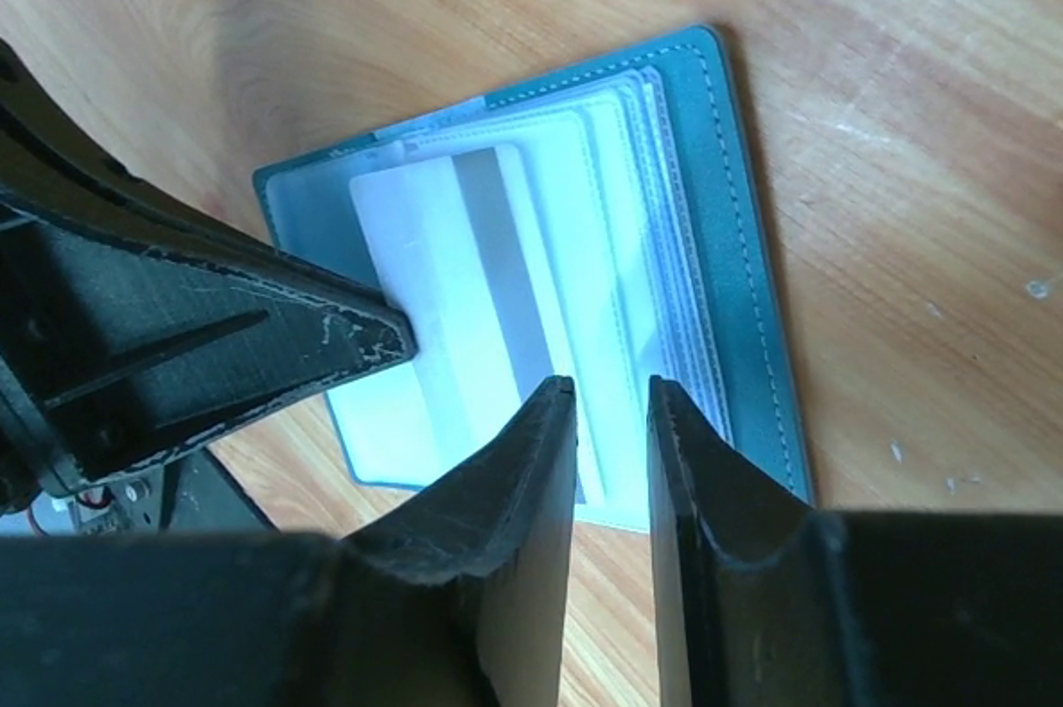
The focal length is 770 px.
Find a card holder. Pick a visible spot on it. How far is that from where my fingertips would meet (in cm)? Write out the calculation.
Where the fingertips would meet: at (578, 396), depth: about 14.9 cm
Card holder: at (541, 212), depth: about 16.4 cm
Forward = object depth - fingertip depth = 16.4 - 14.9 = 1.5 cm
Right of the fingertips: about -0.9 cm
Down from the fingertips: about -3.7 cm
Total distance = sqrt(forward^2 + right^2 + down^2) = sqrt(1.5^2 + (-0.9)^2 + (-3.7)^2) = 4.1 cm
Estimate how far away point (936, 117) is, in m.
0.124
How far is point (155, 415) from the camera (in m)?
0.185
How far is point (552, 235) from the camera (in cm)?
16.5
